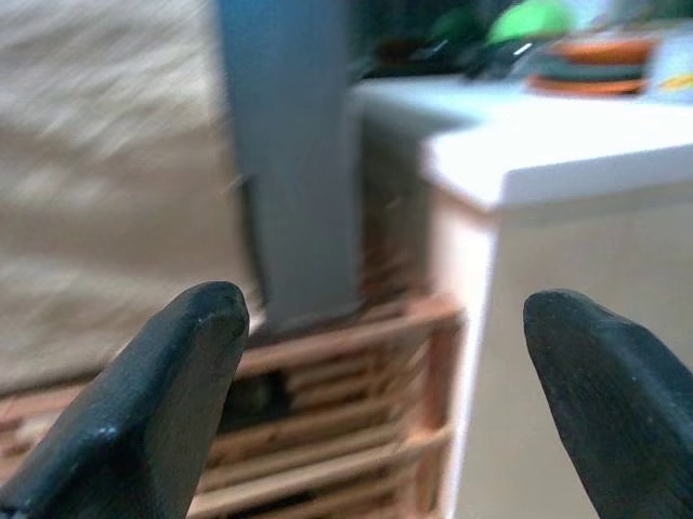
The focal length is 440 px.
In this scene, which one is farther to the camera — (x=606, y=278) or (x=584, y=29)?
(x=584, y=29)

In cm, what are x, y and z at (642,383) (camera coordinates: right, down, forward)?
(4.2, 1.7, 6.4)

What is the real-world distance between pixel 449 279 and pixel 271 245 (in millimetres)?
184

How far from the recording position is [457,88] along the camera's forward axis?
765 mm

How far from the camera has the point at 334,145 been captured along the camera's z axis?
0.335 meters

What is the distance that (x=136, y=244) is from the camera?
31.1 cm

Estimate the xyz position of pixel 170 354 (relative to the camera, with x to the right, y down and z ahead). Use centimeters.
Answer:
(-2.7, 1.4, 6.7)

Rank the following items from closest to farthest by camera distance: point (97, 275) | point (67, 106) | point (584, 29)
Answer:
point (67, 106), point (97, 275), point (584, 29)

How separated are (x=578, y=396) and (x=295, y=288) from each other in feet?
1.030

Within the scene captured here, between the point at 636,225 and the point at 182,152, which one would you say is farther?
the point at 636,225

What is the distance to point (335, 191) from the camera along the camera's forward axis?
35.6cm

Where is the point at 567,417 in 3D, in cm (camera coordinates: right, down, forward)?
(4.1, 2.9, 8.3)

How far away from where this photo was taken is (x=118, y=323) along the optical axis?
1.109ft

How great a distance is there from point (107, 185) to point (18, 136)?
0.052 m

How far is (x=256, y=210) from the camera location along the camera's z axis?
0.329 m

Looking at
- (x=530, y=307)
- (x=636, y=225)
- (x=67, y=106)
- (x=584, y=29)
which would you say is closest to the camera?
(x=530, y=307)

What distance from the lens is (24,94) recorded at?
24.8 cm

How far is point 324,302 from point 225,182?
0.148 meters

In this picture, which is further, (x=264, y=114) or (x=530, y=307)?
(x=264, y=114)

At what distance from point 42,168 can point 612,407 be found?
0.315 metres

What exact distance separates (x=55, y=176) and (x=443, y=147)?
0.941 feet

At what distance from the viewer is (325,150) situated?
0.334 m

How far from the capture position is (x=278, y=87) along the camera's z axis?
29.6 centimetres
